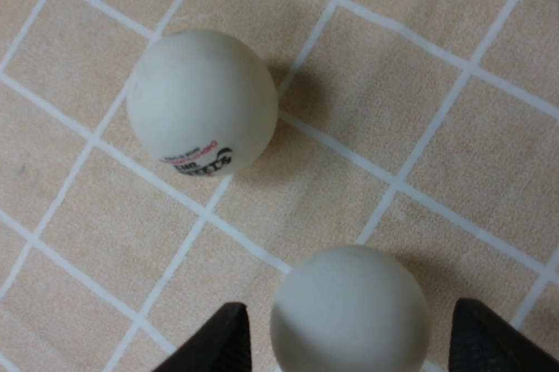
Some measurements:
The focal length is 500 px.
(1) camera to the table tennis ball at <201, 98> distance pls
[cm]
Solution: 12.4
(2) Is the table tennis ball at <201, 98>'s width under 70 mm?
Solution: yep
